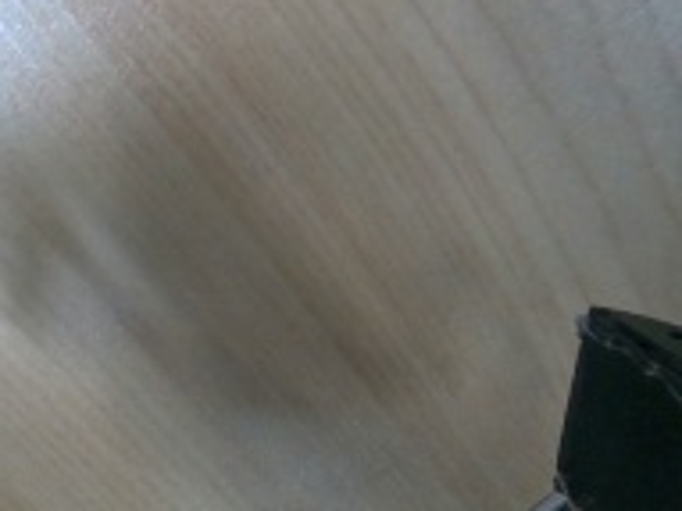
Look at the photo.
I'd like to know how much farther the surface at <394, 484> is than the surface at <137, 162> from where the camera is. Use metres.
0.026 m
please estimate depth for the surface at <401, 269>
Use metres.
0.118 m
the depth at the surface at <412, 366>? Use metres.
0.124 m
